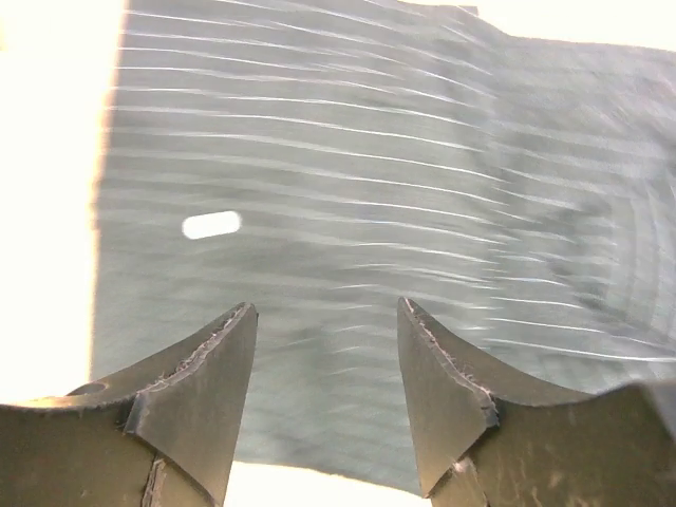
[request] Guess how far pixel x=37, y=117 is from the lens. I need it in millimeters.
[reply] Around 259 mm.
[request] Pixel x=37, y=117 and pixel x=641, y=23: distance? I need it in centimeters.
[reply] Around 38.0 cm.
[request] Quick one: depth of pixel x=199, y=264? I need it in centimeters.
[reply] Around 25.6 cm.
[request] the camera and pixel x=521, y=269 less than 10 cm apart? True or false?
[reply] False.
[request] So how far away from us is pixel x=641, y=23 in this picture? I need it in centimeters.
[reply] Around 25.4 cm.
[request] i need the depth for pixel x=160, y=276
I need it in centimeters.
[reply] Around 25.7 cm.
